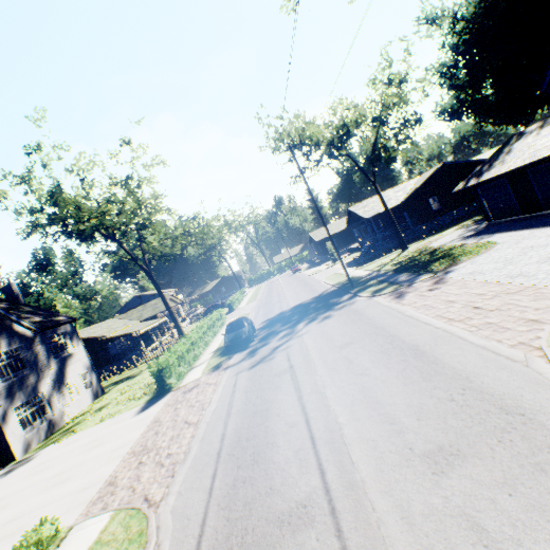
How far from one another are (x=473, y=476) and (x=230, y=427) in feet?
24.5

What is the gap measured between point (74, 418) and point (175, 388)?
10409mm

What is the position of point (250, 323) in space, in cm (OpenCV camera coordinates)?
(-176, 335, 2363)

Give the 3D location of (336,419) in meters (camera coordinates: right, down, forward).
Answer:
(1.58, 3.72, 8.87)

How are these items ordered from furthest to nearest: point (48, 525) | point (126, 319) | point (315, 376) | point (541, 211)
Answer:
point (126, 319)
point (541, 211)
point (315, 376)
point (48, 525)

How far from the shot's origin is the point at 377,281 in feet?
78.7

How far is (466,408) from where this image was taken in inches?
281

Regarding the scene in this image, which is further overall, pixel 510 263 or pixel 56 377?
pixel 56 377

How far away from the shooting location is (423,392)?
8356 millimetres

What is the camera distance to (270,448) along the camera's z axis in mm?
8823

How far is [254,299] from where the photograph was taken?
175 feet

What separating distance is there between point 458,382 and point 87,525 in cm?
1012

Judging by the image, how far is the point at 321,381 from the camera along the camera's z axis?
11671 millimetres

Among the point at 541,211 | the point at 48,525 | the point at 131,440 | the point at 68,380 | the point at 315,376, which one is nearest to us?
the point at 48,525

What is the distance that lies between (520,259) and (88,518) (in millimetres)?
18465

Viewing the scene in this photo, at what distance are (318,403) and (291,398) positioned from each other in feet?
4.74

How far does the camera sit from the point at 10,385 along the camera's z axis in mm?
20652

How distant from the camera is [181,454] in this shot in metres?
10.7

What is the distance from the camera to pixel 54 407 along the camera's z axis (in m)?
23.3

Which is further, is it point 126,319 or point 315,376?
point 126,319

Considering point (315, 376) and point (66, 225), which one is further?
point (66, 225)

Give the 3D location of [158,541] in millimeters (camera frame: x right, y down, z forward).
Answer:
(-2479, 5622, 7174)

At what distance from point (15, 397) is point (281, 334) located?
56.1 ft
